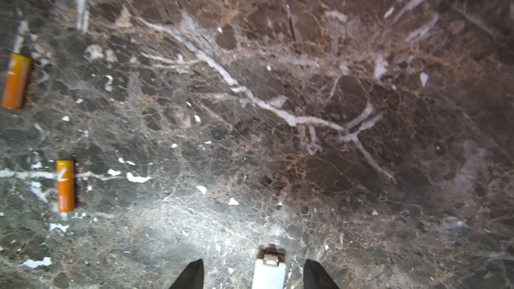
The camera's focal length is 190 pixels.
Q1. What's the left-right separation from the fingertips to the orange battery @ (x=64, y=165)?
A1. left 158 mm

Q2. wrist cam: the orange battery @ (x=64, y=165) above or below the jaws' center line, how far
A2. up 13 mm

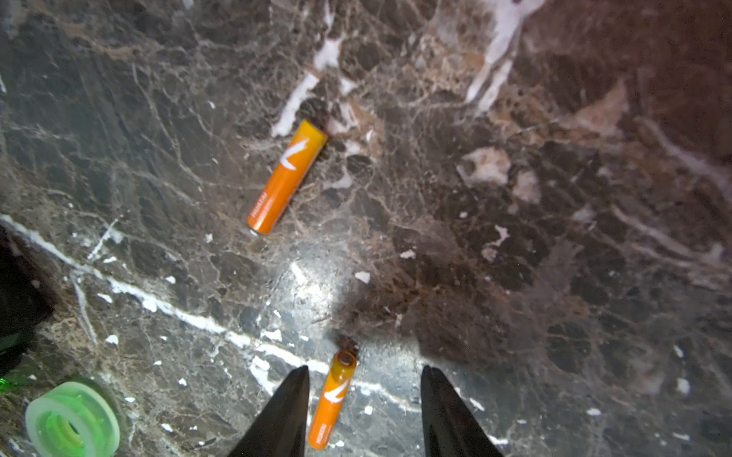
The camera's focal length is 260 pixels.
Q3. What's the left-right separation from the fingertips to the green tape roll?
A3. left 162 mm

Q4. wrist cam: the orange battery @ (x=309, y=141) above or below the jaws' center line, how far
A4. up 75 mm

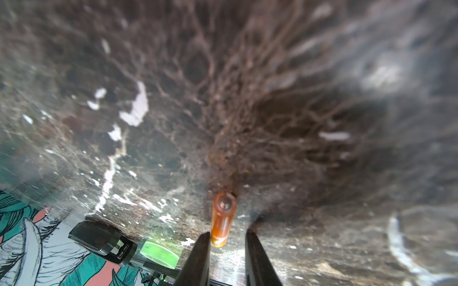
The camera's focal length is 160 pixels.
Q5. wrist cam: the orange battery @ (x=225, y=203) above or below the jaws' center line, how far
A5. up 35 mm

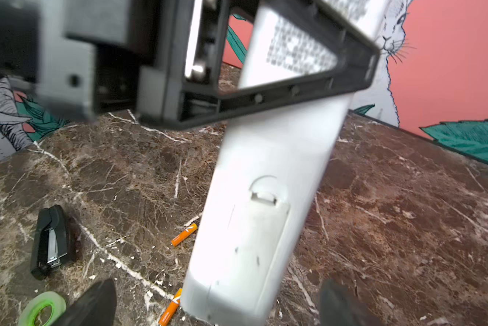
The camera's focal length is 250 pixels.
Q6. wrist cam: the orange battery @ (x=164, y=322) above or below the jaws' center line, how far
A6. down 213 mm

